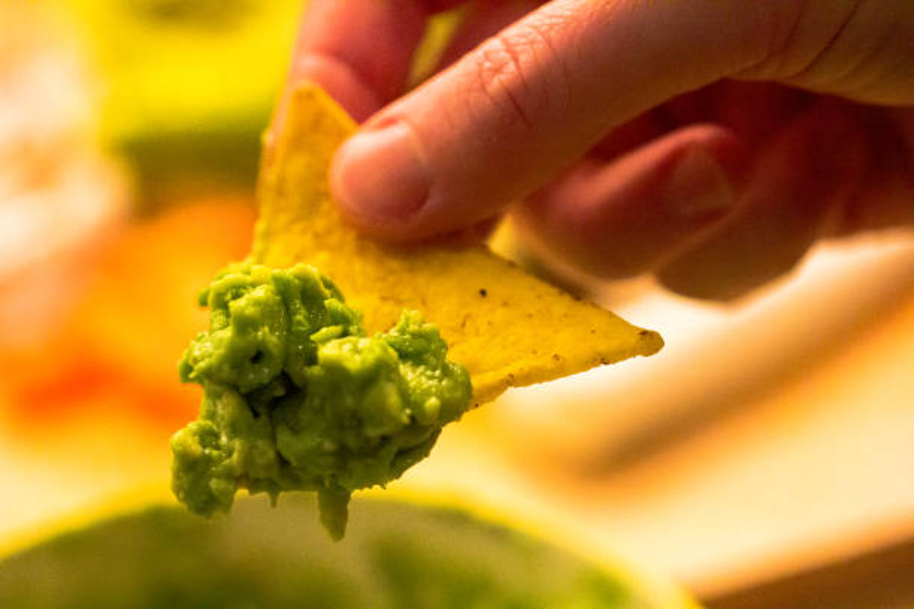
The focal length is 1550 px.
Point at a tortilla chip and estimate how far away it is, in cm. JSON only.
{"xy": [427, 276], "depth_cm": 22.5}
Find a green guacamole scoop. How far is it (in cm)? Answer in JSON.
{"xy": [306, 393], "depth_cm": 19.2}
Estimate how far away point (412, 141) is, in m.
0.218
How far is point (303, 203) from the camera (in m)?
0.233
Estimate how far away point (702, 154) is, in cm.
25.8
